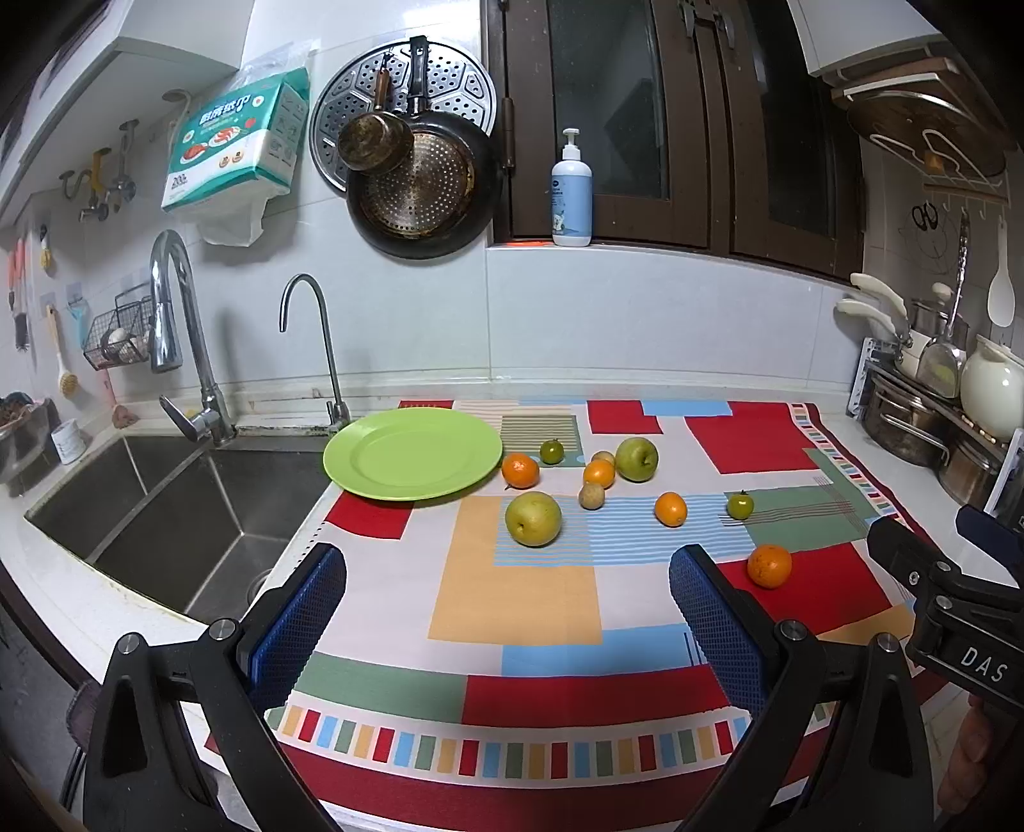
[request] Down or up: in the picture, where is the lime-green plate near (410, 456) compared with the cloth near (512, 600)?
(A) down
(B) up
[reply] (B) up
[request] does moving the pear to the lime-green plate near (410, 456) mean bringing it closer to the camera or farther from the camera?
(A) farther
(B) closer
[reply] (A) farther
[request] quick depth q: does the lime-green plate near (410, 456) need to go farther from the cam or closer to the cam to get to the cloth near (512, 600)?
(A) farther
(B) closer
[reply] (B) closer
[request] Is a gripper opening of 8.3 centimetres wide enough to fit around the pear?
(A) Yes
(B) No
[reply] (A) Yes
